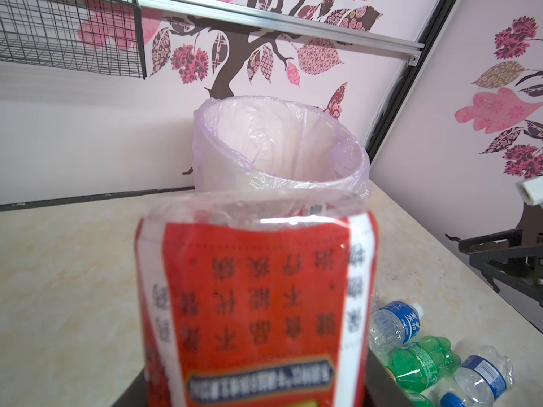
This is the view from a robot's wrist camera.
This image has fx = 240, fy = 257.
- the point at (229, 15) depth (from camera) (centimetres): 47.7
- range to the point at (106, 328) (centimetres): 39.4
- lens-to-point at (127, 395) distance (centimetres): 6.0
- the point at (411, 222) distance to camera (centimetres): 80.8
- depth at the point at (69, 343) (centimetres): 36.8
